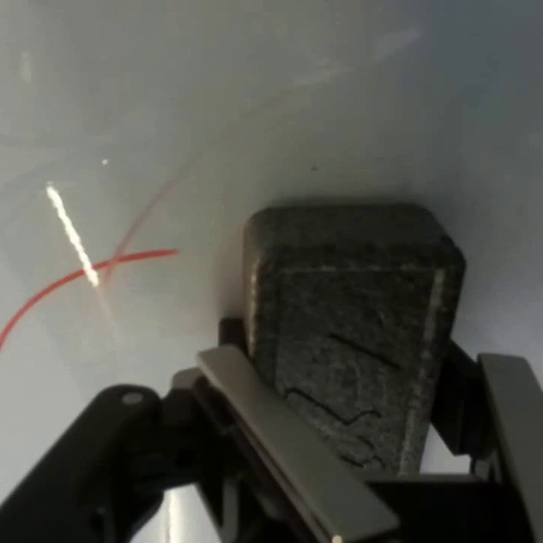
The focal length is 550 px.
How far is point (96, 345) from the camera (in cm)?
17.0
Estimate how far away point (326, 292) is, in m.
0.13
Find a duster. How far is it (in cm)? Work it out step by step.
Position in the image: (355, 325)
Endpoints: (245, 336), (449, 340)
Size in pixels = √((449 - 245)² + (340 - 336)²) = 204 px
Physical size ≈ 4.8 cm
Depth = focal length · physical size / size in pixels = 550 · 4.8 / 204 = 12.9 cm
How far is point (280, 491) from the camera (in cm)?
8.5
